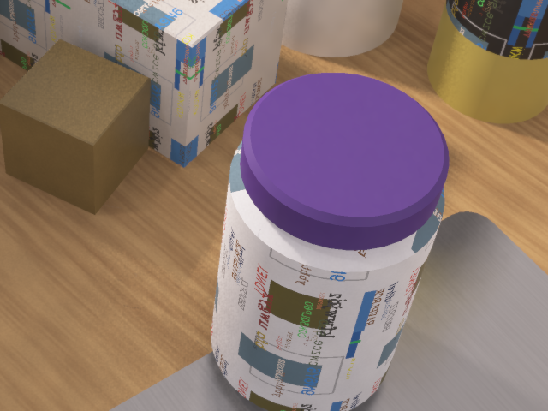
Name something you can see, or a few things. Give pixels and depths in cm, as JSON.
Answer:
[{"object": "jar", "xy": [324, 240], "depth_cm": 32.5}]

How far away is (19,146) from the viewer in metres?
0.45

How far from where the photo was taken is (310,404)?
392 millimetres

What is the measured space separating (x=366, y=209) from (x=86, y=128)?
147mm

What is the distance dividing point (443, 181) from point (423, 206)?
0.042 feet

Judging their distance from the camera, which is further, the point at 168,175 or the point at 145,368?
the point at 168,175

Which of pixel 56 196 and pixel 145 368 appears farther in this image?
pixel 56 196

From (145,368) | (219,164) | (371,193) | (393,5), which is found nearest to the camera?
(371,193)

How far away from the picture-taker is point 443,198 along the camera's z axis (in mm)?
353

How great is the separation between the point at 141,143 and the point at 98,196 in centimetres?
3.4

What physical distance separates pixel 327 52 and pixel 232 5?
0.321ft

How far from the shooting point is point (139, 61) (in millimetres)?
448

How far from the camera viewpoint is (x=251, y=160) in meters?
0.33

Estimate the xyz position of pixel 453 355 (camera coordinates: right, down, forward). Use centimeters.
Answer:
(6.9, 5.7, 43.1)

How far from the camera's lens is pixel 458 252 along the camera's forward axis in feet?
1.52

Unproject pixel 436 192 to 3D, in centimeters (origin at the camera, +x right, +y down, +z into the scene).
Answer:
(4.8, -0.4, 33.1)

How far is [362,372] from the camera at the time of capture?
15.13 inches

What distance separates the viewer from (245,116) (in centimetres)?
50.0
